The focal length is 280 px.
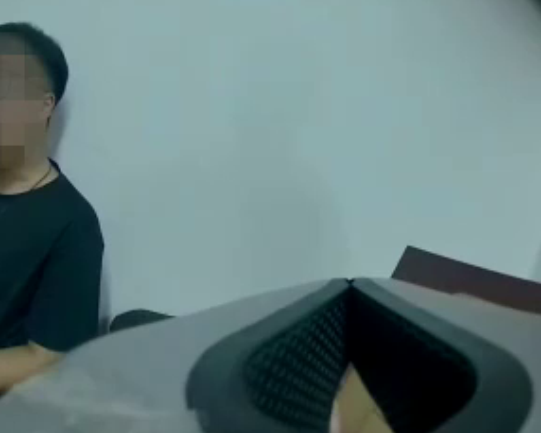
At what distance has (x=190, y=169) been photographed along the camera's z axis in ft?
2.395

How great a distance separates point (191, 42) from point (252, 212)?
0.477 metres

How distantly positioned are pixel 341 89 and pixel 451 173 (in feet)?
1.874

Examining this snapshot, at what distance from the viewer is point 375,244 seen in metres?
0.917

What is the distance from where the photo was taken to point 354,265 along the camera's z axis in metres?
0.911

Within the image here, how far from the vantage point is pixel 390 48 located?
0.797 meters

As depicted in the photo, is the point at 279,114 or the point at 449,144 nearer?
the point at 279,114

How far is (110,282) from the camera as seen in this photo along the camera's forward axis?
2.422 feet

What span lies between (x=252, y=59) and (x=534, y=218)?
168.0cm

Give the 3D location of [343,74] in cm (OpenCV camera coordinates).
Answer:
(21.2, -42.8, 77.6)

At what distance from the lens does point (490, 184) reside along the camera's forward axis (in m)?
1.046

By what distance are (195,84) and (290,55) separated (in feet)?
0.909

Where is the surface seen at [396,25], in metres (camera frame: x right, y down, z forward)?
(0.424, -0.663, 0.784)

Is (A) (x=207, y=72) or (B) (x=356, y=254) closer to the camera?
(A) (x=207, y=72)

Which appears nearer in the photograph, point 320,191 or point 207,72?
point 207,72

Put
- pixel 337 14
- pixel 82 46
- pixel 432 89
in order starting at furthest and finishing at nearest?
pixel 432 89, pixel 337 14, pixel 82 46

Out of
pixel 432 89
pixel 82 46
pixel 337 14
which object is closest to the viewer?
pixel 82 46

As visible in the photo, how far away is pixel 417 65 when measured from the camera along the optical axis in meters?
0.834

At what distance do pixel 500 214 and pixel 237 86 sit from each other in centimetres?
128.5

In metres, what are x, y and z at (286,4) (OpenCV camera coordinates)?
(0.019, -0.607, 0.688)

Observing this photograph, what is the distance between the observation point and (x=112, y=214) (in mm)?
708

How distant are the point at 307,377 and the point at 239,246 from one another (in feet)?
2.365

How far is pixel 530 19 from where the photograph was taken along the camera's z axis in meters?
0.986
